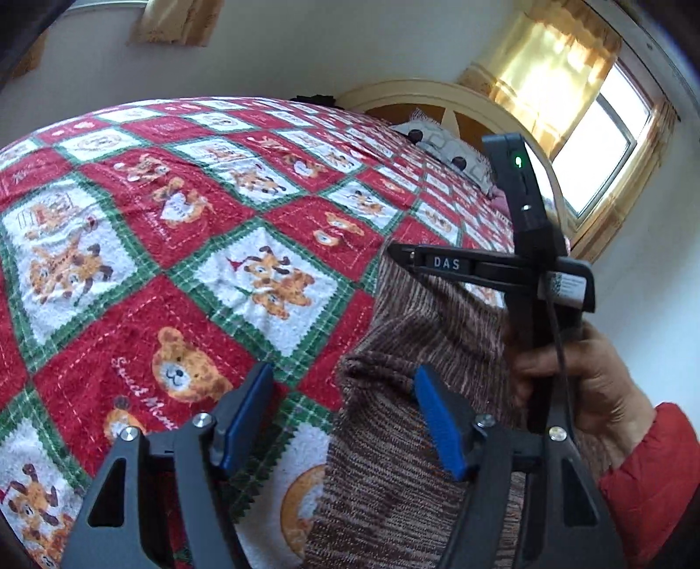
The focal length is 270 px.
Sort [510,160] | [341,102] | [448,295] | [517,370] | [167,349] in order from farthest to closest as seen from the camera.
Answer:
[341,102], [448,295], [517,370], [510,160], [167,349]

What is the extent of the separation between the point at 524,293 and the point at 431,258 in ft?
0.22

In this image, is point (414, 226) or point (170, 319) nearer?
point (170, 319)

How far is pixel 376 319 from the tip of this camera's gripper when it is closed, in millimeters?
54

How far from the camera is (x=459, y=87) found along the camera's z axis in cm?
113.8

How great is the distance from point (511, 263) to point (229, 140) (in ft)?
1.06

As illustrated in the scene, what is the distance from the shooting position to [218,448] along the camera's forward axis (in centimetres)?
6.3

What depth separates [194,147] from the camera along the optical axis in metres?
0.22

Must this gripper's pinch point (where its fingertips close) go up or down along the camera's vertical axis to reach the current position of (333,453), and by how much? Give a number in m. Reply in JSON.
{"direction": "down", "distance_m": 0.033}

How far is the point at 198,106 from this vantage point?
315mm

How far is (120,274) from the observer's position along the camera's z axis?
106 millimetres

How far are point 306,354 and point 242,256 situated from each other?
0.248 ft

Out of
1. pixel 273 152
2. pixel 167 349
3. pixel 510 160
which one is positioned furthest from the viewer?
pixel 273 152

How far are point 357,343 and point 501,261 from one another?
97 millimetres

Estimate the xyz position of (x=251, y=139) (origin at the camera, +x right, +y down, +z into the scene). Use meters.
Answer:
(-0.121, -0.212, 0.297)

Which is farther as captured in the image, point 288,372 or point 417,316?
point 417,316

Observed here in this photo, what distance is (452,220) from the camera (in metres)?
0.42

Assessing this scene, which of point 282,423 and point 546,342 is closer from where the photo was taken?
point 282,423

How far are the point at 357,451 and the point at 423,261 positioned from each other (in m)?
0.13

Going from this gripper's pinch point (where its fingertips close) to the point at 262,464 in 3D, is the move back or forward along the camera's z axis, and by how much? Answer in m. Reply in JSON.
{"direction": "back", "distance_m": 0.040}

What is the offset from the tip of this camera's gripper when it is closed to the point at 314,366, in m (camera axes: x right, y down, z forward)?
(-0.014, 0.000, 0.005)

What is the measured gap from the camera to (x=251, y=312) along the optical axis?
0.448 ft

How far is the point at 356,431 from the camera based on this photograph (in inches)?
4.49

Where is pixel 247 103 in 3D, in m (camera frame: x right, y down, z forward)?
(-0.201, -0.417, 0.434)

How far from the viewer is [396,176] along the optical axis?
0.45 meters

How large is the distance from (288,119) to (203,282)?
449 mm

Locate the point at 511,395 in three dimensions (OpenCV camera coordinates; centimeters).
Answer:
(13.8, 7.9, 17.8)
